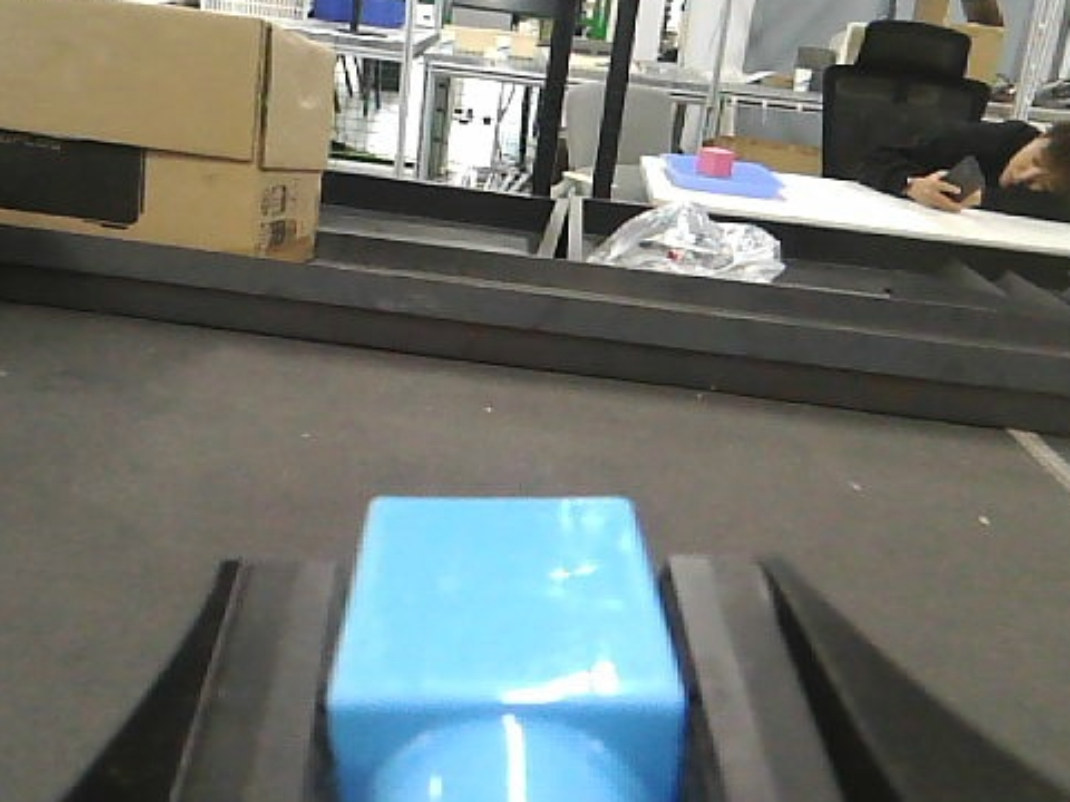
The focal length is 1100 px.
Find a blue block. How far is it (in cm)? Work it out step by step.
Position in the image: (509, 698)
Endpoints: (328, 703), (683, 703)
Size in pixels = 683 - 328 = 355 px
True size ≈ 2.7 cm
Depth = focal length * true size / size in pixels = 1100 * 2.7 / 355 = 8.4 cm
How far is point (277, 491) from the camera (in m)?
0.762
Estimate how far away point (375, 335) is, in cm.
104.2
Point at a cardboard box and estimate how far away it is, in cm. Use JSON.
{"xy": [54, 110], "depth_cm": 102.5}
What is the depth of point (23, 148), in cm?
103.8
